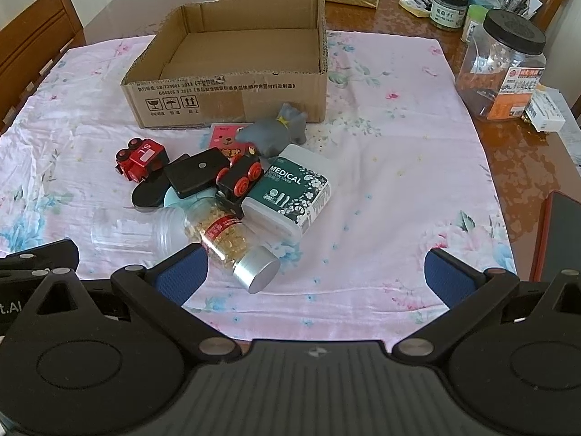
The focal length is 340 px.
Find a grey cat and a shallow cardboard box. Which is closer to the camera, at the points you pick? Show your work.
Grey cat: at (272, 135), depth ≈ 35.4 cm
Shallow cardboard box: at (226, 59), depth ≈ 48.8 cm
Depths: 35.4 < 48.8
Answer: grey cat
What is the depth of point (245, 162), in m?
0.324
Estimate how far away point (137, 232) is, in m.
0.314
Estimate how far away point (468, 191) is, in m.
0.360
